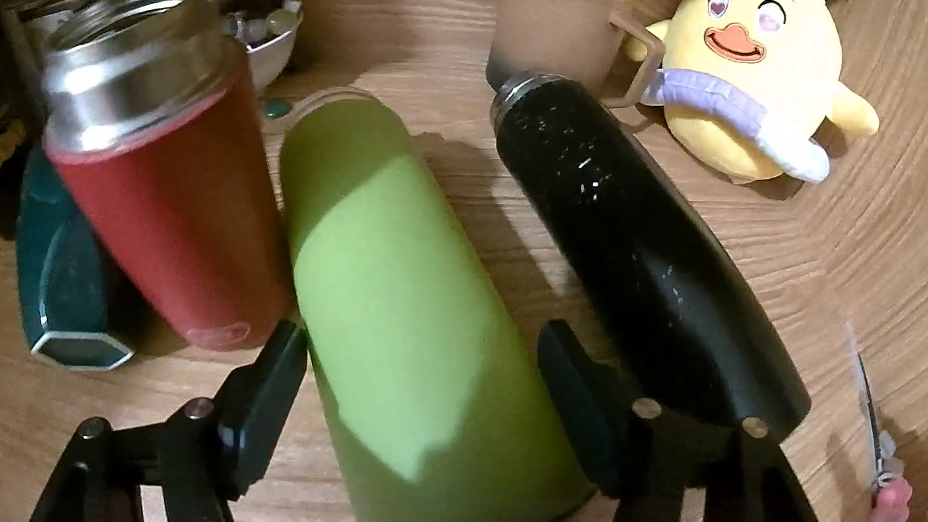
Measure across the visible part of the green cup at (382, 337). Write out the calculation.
Physical size ≈ 5.8 cm
Edges: (312, 369), (494, 286)
Size in the image = sqrt((494 - 312)^2 + (369 - 286)^2) = 200 px
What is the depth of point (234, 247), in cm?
11.0
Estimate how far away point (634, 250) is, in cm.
13.5
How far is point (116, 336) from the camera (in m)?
0.115
